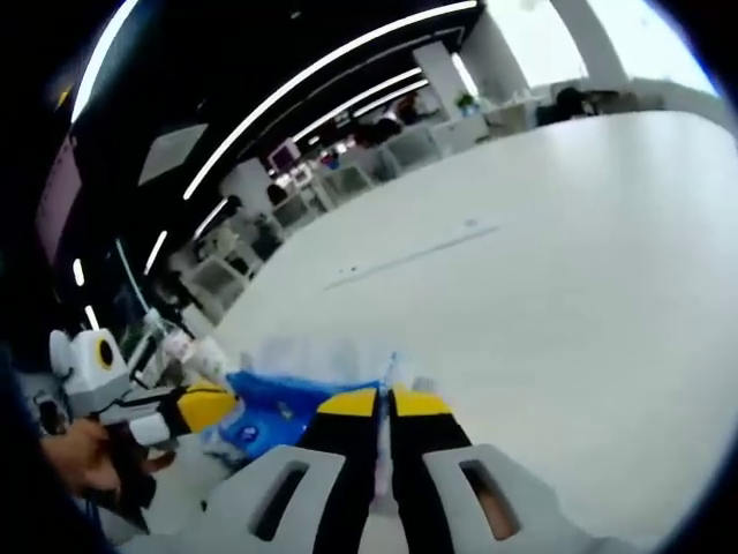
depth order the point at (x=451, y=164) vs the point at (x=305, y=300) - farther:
point at (x=451, y=164)
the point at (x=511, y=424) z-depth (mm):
119
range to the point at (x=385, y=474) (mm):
129
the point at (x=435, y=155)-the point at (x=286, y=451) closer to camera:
point at (x=286, y=451)
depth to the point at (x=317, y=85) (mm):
3806
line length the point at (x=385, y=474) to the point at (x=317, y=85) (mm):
5777
